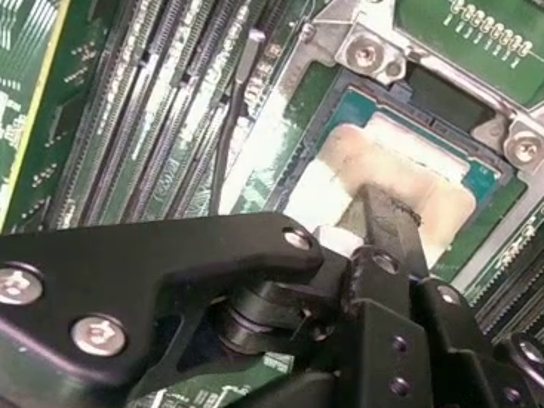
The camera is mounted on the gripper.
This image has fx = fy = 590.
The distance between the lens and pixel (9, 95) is 16 cm.
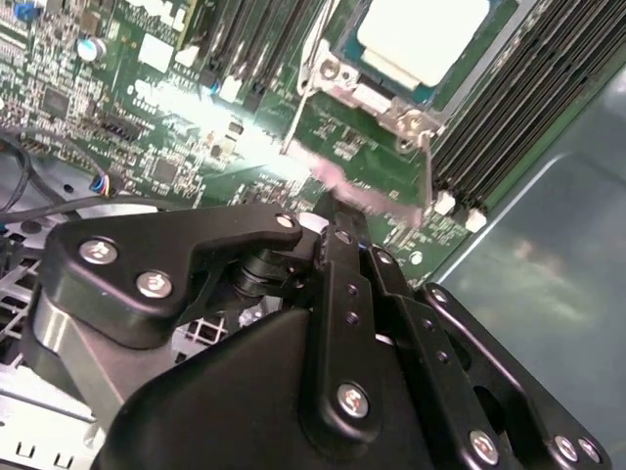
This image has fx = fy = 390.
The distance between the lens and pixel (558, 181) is 18 cm.
